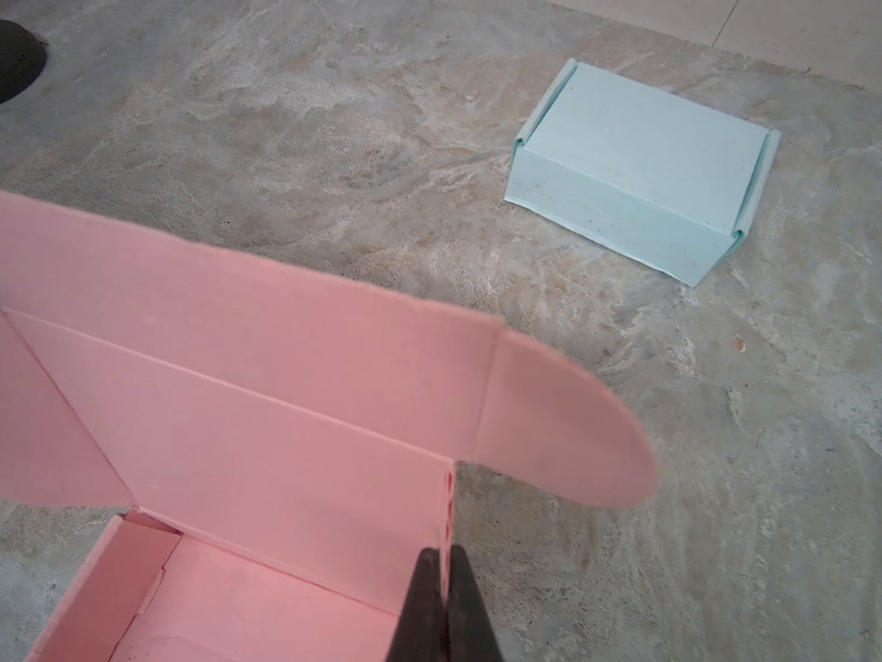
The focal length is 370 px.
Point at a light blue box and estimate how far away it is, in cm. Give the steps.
Location: (635, 166)
Endpoints: (519, 132), (753, 215)
Span in the image = √((753 − 519)² + (215 − 132)²) = 248 px
Real span ≈ 15.6 cm
Depth = focal length × real span / span in the image = 370 × 15.6 / 248 = 23.3 cm
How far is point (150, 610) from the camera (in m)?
0.194
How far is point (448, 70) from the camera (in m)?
0.359
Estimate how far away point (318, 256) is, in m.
0.276
